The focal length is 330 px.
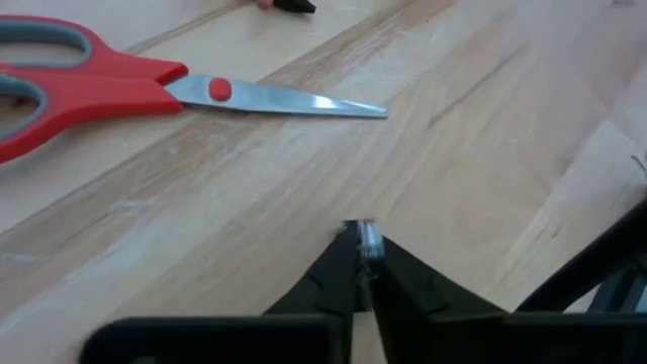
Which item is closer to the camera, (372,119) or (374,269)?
(374,269)

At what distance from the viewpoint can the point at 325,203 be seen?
14.1 centimetres

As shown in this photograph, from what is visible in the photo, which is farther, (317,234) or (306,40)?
(306,40)

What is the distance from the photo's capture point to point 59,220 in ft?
0.383

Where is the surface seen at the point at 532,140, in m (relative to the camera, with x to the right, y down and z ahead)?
(0.115, -0.025, 0.181)

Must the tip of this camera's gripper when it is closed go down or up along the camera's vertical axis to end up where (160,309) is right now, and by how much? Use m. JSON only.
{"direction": "down", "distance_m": 0.025}

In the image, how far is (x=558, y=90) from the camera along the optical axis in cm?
20.1

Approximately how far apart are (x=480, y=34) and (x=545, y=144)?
7.9 cm

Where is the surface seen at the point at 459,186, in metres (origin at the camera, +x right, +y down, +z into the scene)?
(0.065, 0.001, 0.160)

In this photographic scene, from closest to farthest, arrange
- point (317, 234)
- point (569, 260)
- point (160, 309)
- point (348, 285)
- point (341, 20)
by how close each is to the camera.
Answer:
point (348, 285)
point (160, 309)
point (317, 234)
point (569, 260)
point (341, 20)

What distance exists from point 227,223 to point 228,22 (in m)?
0.104

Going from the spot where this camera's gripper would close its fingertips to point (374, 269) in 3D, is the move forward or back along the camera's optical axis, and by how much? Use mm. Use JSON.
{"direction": "back", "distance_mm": 19}

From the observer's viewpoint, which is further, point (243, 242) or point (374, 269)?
point (243, 242)

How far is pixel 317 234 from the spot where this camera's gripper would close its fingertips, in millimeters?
30

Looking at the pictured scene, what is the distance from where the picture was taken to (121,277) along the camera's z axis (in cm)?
11.5

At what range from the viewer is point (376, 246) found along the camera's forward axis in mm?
92

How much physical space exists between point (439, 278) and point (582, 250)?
139mm

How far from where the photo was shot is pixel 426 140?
0.165m

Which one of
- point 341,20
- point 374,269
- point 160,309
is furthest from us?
point 341,20

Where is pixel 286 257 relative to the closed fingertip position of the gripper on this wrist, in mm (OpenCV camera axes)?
(-26, 9, 20)

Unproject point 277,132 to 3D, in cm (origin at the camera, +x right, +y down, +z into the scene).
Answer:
(-2.2, -2.4, 14.8)

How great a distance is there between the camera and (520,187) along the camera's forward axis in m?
0.168

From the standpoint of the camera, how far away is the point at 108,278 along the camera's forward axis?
114mm

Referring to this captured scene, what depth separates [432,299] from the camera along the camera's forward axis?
0.062 metres

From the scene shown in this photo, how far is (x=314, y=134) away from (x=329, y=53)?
50 millimetres

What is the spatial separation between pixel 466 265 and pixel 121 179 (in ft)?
0.487

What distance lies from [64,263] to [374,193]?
4.75 inches
